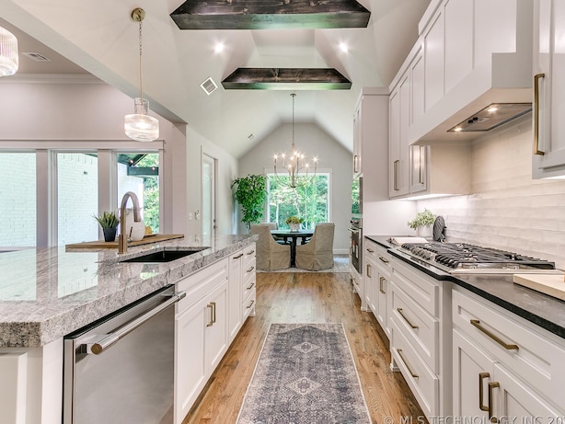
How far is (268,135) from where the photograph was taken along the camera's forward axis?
26.5 ft

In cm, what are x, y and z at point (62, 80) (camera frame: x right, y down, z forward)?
(-331, -198, 459)

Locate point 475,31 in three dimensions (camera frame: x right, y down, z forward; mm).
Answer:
(967, -904, 1498)

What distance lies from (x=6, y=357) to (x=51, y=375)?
12cm

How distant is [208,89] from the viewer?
4.24 meters

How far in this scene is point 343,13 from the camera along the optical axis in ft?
9.43

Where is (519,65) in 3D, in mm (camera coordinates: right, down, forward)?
(961, -593, 1209)

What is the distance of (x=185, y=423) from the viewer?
1.72 meters

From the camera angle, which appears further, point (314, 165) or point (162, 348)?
point (314, 165)

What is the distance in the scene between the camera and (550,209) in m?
1.47

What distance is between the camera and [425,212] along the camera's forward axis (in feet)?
9.55

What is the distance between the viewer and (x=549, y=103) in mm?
1071

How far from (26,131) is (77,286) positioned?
197 inches

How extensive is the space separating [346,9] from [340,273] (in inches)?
167

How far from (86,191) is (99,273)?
4.32m

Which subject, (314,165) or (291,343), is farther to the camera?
(314,165)

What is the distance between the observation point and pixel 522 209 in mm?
1697

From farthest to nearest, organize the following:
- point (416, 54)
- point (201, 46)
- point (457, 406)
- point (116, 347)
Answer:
point (201, 46) → point (416, 54) → point (457, 406) → point (116, 347)

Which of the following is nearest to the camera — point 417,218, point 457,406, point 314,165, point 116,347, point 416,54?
point 116,347

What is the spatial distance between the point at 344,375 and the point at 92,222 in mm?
4570

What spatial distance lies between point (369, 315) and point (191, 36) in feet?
12.0

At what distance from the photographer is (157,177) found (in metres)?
4.81

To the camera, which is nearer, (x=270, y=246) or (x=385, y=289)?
(x=385, y=289)
